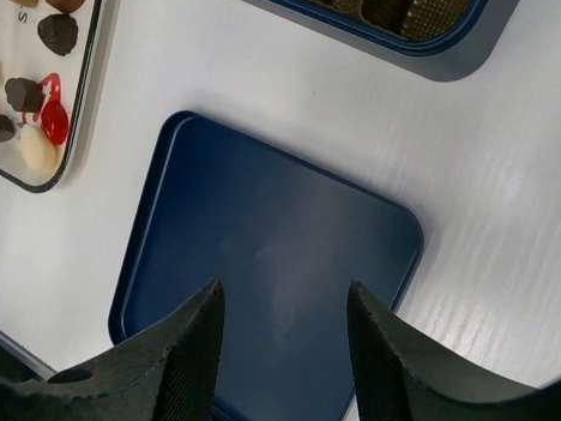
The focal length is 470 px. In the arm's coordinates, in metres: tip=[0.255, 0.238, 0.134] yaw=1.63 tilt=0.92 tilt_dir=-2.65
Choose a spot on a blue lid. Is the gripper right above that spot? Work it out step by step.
Blue lid: at (236, 211)
Where the gripper would land: (393, 257)
Offset right in the picture: about -0.102 m
Offset up in the picture: about 0.023 m
Picture right, in the arm's axes = (cos(yaw), sin(yaw)) = (cos(1.63), sin(1.63)) = (-0.059, 0.998)
Picture up, in the arm's axes = (-sin(yaw), cos(yaw)) = (-0.998, -0.059)
Move = offset right * picture right + offset up * picture up = -0.102 * (-0.059, 0.998) + 0.023 * (-0.998, -0.059) = (-0.017, -0.103) m
Goal = tip + move = (0.255, 0.238) + (-0.017, -0.103) = (0.238, 0.135) m
Distance to move = sqrt((-0.017)^2 + (-0.103)^2) = 0.104 m
Lined up (within 0.02 m)? 0.104 >= 0.02, so no
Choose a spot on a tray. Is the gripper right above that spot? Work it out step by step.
Tray: at (5, 36)
Where the gripper would land: (393, 257)
Offset right in the picture: about -0.330 m
Offset up in the picture: about 0.166 m
Picture right, in the arm's axes = (cos(yaw), sin(yaw)) = (cos(1.63), sin(1.63)) = (-0.059, 0.998)
Picture up, in the arm's axes = (-sin(yaw), cos(yaw)) = (-0.998, -0.059)
Move = offset right * picture right + offset up * picture up = -0.330 * (-0.059, 0.998) + 0.166 * (-0.998, -0.059) = (-0.146, -0.339) m
Goal = tip + move = (0.255, 0.238) + (-0.146, -0.339) = (0.109, -0.101) m
Distance to move = sqrt((-0.146)^2 + (-0.339)^2) = 0.369 m
Lined up (within 0.02 m)? 0.369 >= 0.02, so no
